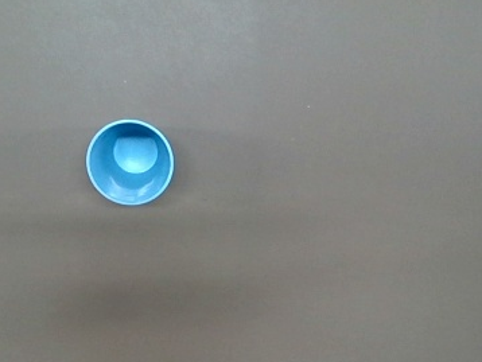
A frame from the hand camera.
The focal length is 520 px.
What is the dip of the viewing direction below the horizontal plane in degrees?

77°

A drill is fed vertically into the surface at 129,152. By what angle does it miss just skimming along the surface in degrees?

87°

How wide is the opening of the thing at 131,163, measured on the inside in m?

0.077 metres

